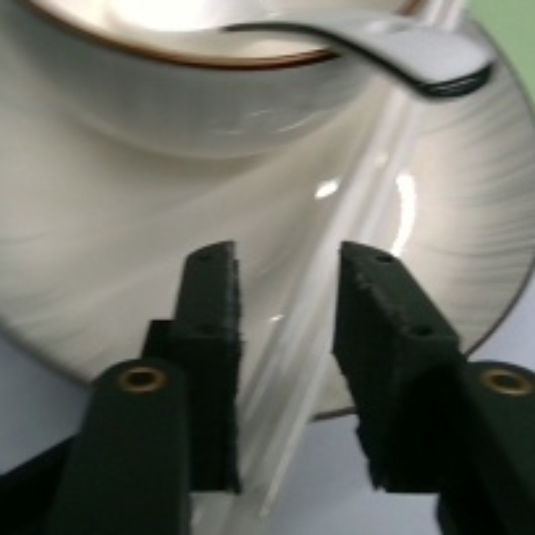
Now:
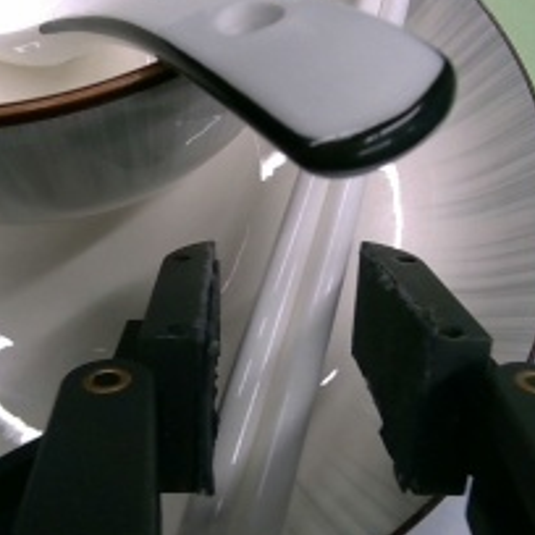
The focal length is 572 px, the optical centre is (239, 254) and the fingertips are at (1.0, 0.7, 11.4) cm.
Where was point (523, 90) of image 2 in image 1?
[527, 123]
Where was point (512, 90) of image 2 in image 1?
[520, 122]
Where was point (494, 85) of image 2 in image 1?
[506, 118]
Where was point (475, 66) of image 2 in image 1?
[494, 106]
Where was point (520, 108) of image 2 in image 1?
[524, 135]
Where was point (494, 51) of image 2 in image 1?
[509, 94]
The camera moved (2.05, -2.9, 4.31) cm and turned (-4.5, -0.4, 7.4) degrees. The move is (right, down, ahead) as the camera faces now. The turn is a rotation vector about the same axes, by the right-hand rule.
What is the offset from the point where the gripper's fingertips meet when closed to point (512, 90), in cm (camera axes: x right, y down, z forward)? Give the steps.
Same point in image 1: (520, 122)
Lens distortion: small
Without the rotation = (520, 122) rotated by (4.5, 0.4, -7.4) degrees = (509, 37)
Shift in y = 37 - 90 = -53 px
Pixels from centre = 37 - 254 = -217 px
Depth = (focal length * move down - pixels from centre * move ahead) / shift = (572 * (-2.9) - (-217) * 4.31) / (-53) = (-1658.8 - (-935.27)) / (-53) = -723.53 / (-53) = 13.7 cm
Right of the camera = (x - centre x) * depth / focal length = (512 - 239) * 13.7 / 572 = 6.5 cm
Down from the camera = (y - centre y) * depth / focal length = (90 - 254) * 13.7 / 572 = -3.9 cm
Offset = (right, down, depth) - fingertips = (6.5, -3.9, 13.7) - (1.0, 0.7, 11.4) = (5.5, -4.6, 2.3) cm
Between the fingers? no
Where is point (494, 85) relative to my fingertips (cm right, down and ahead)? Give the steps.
Same point in image 1: (506, 118)
Lens distortion: small
Without the rotation = (506, 118) rotated by (4.5, 0.4, -7.4) degrees = (494, 34)
Shift in y = 34 - 85 = -51 px
Pixels from centre = 34 - 254 = -220 px
Depth = (focal length * move down - pixels from centre * move ahead) / shift = (572 * (-2.9) - (-220) * 4.31) / (-51) = (-1658.8 - (-948.2)) / (-51) = -710.6 / (-51) = 13.9 cm
Right of the camera = (x - centre x) * depth / focal length = (494 - 239) * 13.9 / 572 = 6.2 cm
Down from the camera = (y - centre y) * depth / focal length = (85 - 254) * 13.9 / 572 = -4.1 cm
Offset = (right, down, depth) - fingertips = (6.2, -4.1, 13.9) - (1.0, 0.7, 11.4) = (5.2, -4.8, 2.5) cm
Between the fingers? no
